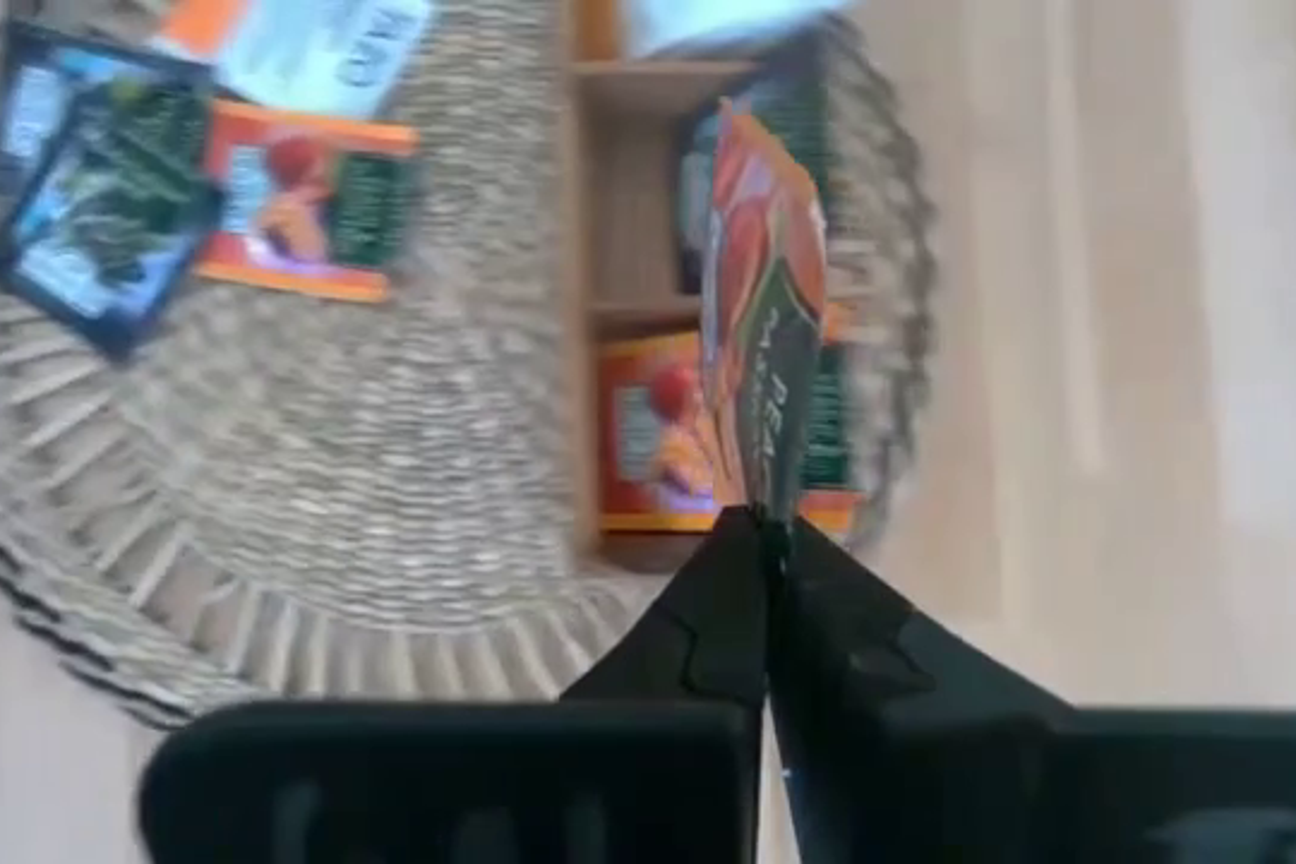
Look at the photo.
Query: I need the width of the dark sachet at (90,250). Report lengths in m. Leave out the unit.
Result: 0.063
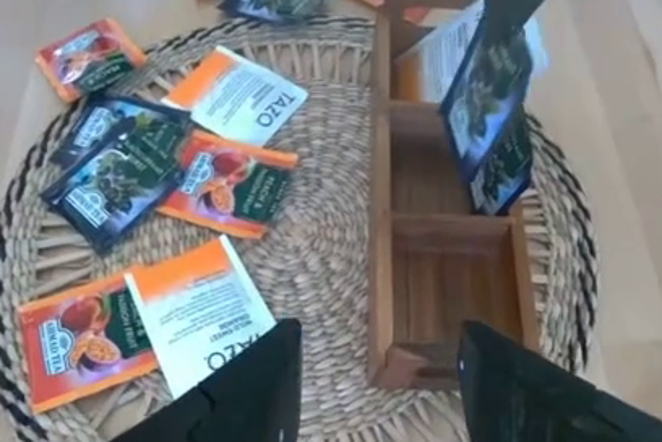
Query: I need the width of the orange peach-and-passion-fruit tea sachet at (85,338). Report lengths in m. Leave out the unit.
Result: 0.065
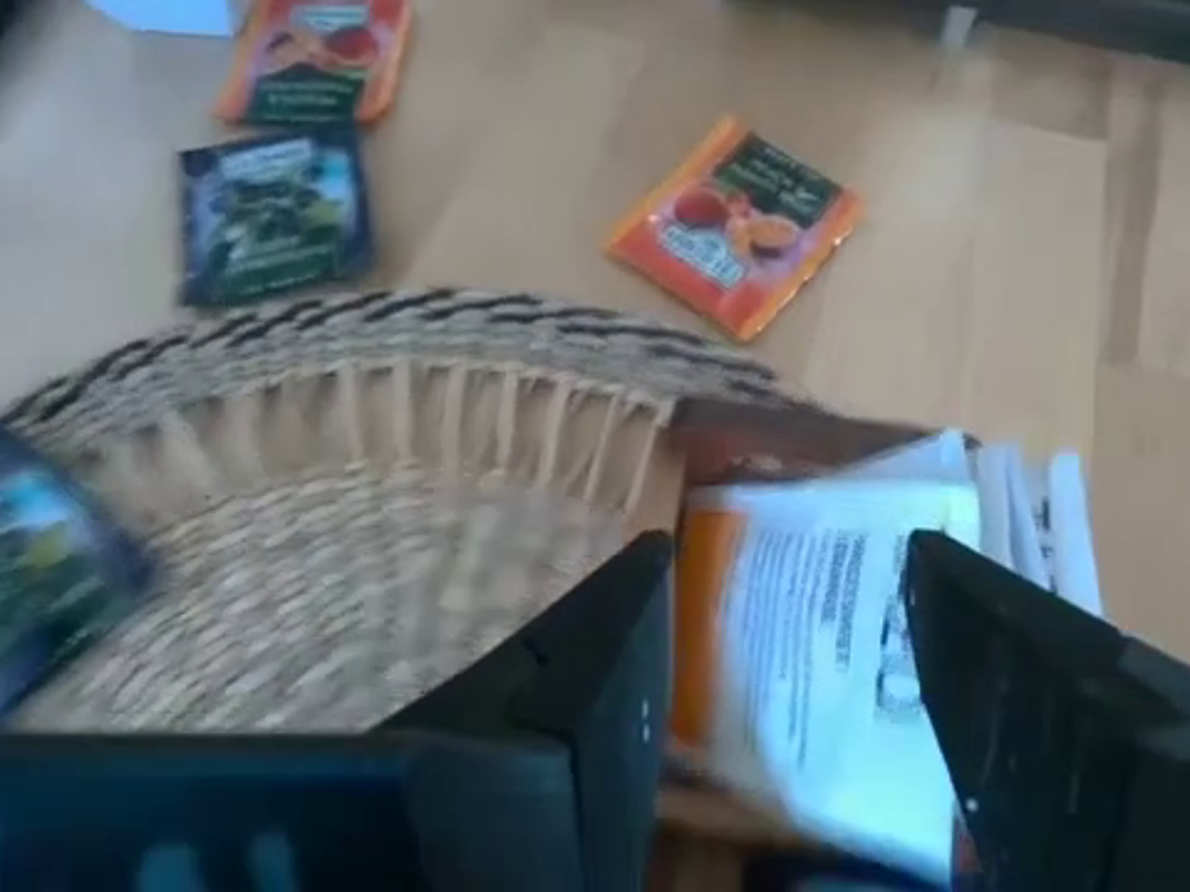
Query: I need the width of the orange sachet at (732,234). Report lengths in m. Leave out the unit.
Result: 0.064
